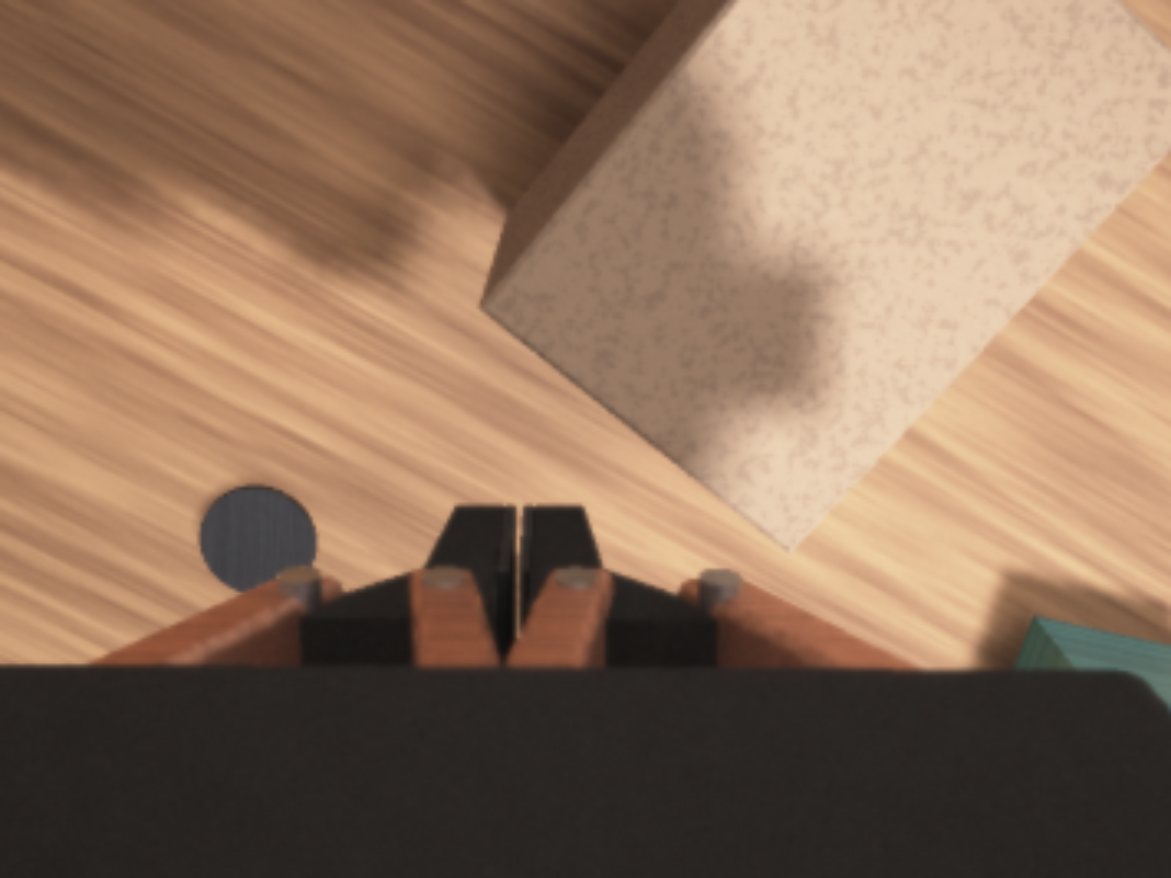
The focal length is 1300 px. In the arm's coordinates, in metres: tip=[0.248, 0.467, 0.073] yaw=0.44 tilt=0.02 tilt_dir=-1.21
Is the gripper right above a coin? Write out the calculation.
Coin: at (254, 537)
Where the gripper would land: (533, 402)
Error right in the picture ≈ -0.054 m
Error up in the picture ≈ -0.026 m
Picture right, in the arm's axes = (cos(yaw), sin(yaw)) = (cos(0.44), sin(0.44)) = (0.905, 0.426)
Picture up, in the arm's axes = (-sin(yaw), cos(yaw)) = (-0.426, 0.905)
Move = error right × picture right + error up × picture up = -0.054 × (0.905, 0.426) + (-0.026) × (-0.426, 0.905) = (-0.038, -0.047) m
New position = tip + move = (0.248, 0.467) + (-0.038, -0.047) = (0.210, 0.420) m
Length of the move = √((-0.038)² + (-0.047)²) = 0.060 m
Lined up (within 0.02 m)? 0.060 ≥ 0.02, so no
